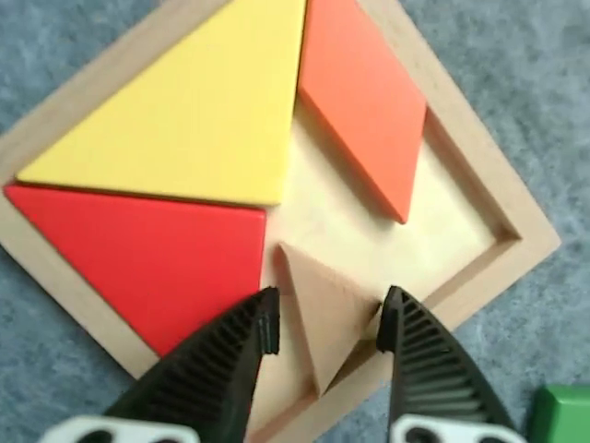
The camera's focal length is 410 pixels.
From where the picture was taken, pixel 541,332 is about 5 inches away.
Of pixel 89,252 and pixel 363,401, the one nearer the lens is pixel 89,252.
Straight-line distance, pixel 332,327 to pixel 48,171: 3 inches.
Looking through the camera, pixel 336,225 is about 5 inches away.
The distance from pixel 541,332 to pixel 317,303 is 3 inches.
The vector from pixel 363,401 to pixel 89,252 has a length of 4 inches.
